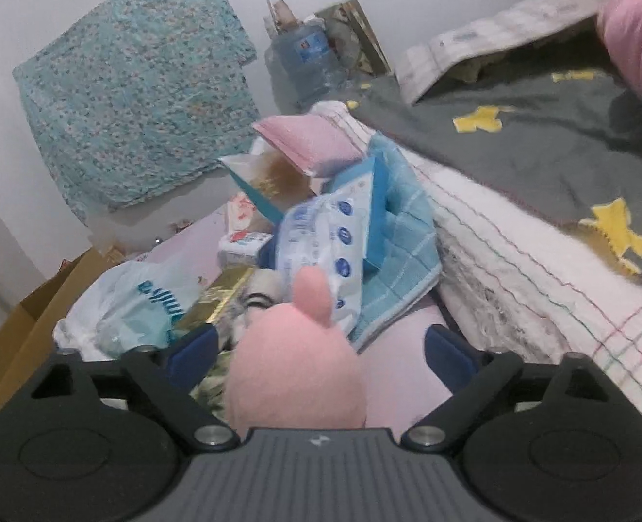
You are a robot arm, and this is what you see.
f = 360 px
How far from the camera would you say the spot at pixel [90, 61] is (millimetres)? Number only.
1419
What depth does the camera see the spot at pixel [236, 303] at (millimetres)? Number only.
273
Is the spot at pixel [344, 402] at less than 100 millimetres from the camera?
No
how far away is the spot at pixel [388, 264] from the camera in this shot
In millimetres, please. Number only.
271
How far back from the lens is the spot at pixel [418, 86] (millimetres)? Number only.
507
the depth at the spot at pixel [294, 346] (millimetres)? Number only.
171
How much distance separates the camera from the spot at pixel [188, 146] (millimetres)? Number only.
1770
how far away is the spot at pixel [236, 303] from the spot at pixel [388, 264]
In millimetres, please. Number only.
120
